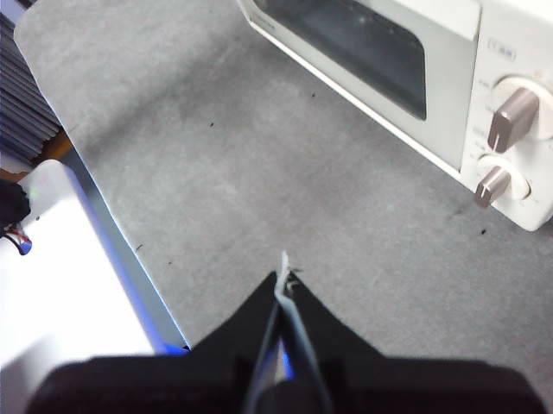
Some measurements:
Of the two, the oven near <449, 103> and the point at <416, 328>, which one is farther back?

The point at <416, 328>.

Kindly provide the distance between the point at <60, 363> and the oven near <449, 103>.

Approximately 17.0 inches.

Estimate the distance that separates the point at <466, 34> and the point at <65, 245>.

Approximately 18.0 inches.

Between the point at <431, 55> and the point at <416, 328>, what's the distance?

Approximately 7.9 inches.

Could you estimate how far the point at <466, 34> is from the camera?

Approximately 7.1 inches.

Could you check if the point at <60, 363> is closer to the camera than 6 inches?

No.

What depth does the camera see the point at <268, 20> at?

Approximately 15.7 inches.

